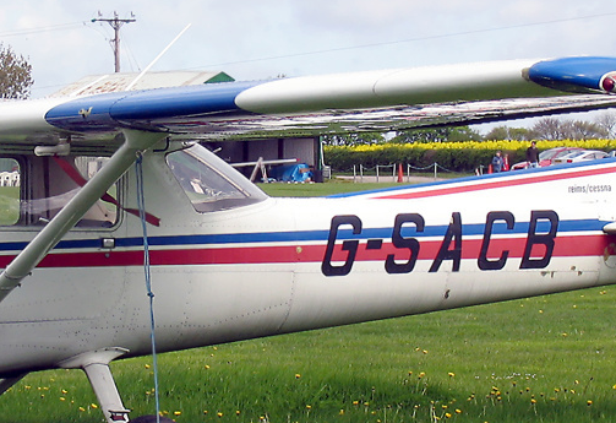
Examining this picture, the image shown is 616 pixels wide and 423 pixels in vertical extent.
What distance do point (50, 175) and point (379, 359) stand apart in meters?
5.94

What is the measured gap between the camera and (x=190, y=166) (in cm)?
881

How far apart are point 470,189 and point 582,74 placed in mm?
4310

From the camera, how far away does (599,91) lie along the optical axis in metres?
5.56

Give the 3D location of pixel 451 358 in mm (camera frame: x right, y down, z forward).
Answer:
(1514, 1560, 13607)

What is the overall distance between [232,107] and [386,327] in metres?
10.4

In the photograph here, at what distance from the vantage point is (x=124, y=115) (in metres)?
7.06

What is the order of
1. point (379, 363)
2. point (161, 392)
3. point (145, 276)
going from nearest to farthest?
point (145, 276) → point (161, 392) → point (379, 363)

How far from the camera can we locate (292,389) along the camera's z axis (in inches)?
423

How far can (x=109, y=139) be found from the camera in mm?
8006

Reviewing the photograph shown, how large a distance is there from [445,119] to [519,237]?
2305mm

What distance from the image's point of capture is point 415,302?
377 inches

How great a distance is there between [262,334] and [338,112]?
2770mm

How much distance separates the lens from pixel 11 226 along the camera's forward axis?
26.4 ft

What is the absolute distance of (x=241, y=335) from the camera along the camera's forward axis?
905 centimetres

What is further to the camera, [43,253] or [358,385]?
[358,385]

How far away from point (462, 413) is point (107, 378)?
3.06m

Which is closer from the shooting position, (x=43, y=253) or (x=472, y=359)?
(x=43, y=253)

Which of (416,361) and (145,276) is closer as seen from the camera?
(145,276)

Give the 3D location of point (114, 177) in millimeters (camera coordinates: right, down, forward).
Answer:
(-1138, -202, 7448)

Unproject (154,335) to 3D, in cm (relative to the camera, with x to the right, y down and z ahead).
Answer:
(-103, 83, 848)

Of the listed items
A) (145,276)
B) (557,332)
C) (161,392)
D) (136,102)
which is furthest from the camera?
(557,332)

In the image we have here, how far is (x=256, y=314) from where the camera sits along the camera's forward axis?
8.96 m
